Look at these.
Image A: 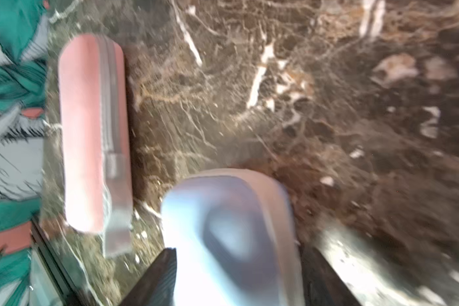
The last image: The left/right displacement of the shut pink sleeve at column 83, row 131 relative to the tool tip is 0.140 m left.
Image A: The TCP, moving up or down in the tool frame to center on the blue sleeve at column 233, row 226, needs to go 0.006 m up.
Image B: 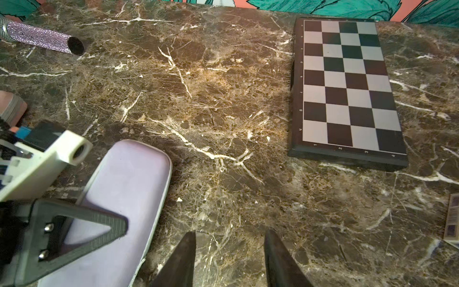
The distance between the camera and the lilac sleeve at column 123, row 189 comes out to 0.189 m.
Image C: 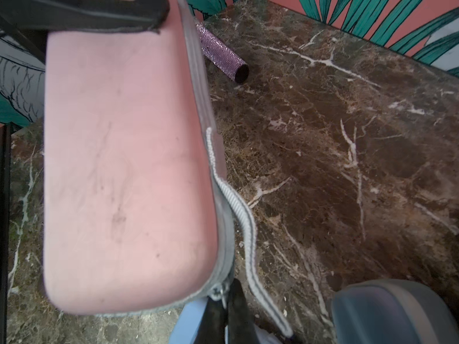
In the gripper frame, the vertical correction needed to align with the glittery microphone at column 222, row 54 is 0.121 m up.
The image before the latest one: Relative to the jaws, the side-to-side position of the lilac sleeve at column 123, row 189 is 0.123 m left.
